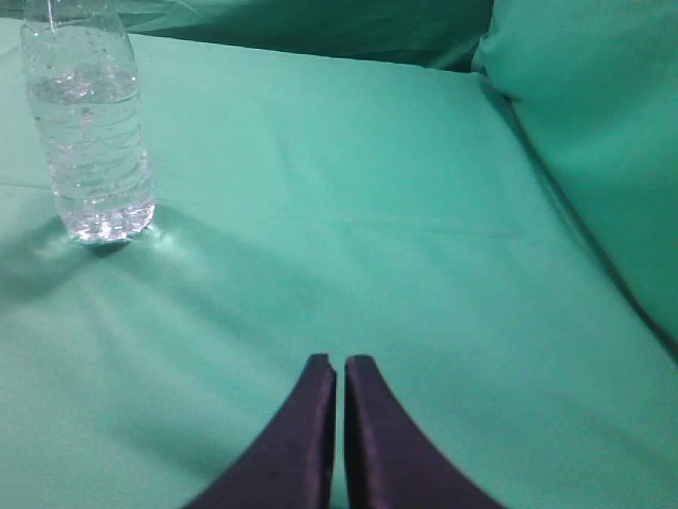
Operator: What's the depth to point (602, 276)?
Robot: 352 mm
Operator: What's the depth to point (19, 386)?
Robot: 254 mm
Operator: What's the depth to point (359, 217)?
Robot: 385 mm
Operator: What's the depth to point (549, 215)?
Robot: 405 mm
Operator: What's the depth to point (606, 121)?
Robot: 365 mm
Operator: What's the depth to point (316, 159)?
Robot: 447 mm
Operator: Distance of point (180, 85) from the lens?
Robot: 544 mm
